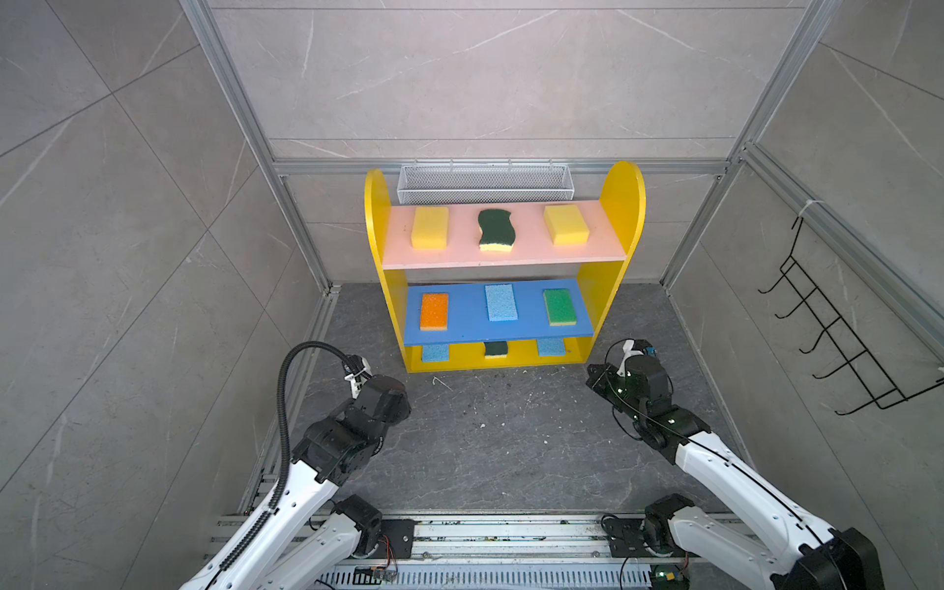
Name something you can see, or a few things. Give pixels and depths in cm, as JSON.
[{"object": "orange sponge", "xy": [434, 307], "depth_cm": 95.6}, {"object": "yellow shelf with coloured boards", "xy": [511, 284], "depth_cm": 100.6}]
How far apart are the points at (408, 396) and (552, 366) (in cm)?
41.3
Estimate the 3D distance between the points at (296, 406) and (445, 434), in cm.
41.8
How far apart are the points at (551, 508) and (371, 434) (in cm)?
47.5
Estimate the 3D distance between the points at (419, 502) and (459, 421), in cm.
20.6
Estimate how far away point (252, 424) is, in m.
0.894
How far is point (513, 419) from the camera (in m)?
0.925
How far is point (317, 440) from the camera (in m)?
0.488
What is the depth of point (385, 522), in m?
0.766
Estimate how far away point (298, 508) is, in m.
0.441
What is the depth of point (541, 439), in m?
0.893
